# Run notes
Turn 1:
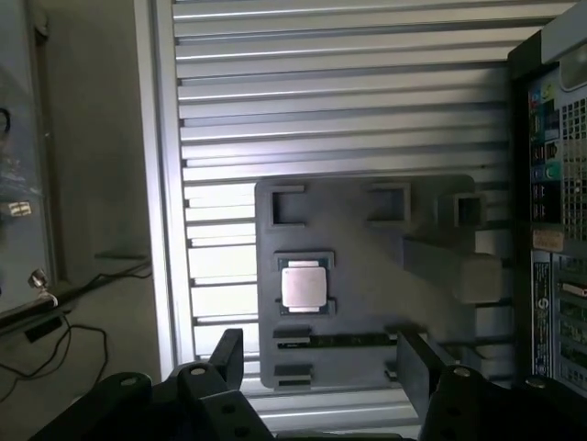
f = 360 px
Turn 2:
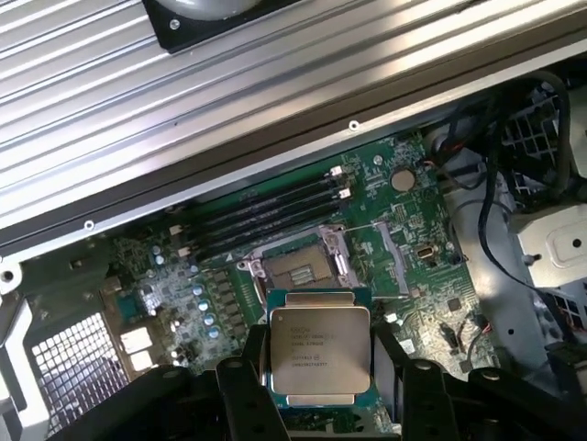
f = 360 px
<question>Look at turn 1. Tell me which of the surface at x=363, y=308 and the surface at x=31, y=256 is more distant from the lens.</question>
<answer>The surface at x=31, y=256, by depth.</answer>
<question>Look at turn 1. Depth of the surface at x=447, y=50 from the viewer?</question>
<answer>Looks like 34.8 centimeters.</answer>
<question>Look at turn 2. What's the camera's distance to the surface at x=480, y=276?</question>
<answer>Around 33.9 centimeters.</answer>
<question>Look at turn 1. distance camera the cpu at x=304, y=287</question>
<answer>33.7 centimeters.</answer>
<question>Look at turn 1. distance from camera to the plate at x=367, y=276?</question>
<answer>35.2 centimeters, roughly.</answer>
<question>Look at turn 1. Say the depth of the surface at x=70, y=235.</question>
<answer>Approximately 118.0 centimeters.</answer>
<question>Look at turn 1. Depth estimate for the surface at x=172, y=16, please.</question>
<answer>Close to 34.9 centimeters.</answer>
